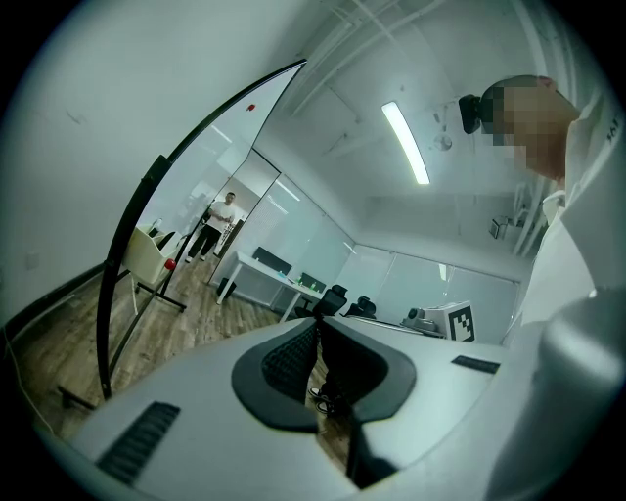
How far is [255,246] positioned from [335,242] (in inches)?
72.79

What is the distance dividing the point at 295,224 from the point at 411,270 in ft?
8.17

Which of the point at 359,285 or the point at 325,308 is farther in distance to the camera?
the point at 359,285

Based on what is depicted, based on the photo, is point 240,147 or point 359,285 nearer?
point 240,147

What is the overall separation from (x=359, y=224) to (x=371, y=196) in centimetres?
90.0

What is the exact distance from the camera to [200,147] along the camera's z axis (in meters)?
0.31

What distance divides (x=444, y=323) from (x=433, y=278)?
2.95 metres

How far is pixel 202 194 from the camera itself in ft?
2.36

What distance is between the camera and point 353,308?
7.396 ft

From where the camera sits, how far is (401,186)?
2894 millimetres

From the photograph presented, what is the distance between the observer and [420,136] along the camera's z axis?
5.585 feet

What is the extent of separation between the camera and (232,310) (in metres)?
1.93

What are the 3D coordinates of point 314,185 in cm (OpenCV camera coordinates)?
(0.5, -130.3, 298.4)

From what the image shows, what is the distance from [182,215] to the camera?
0.58 m

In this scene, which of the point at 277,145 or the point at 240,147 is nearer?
the point at 240,147

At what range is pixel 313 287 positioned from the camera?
3242 mm

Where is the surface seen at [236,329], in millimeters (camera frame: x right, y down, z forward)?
(-979, 1035, 1592)
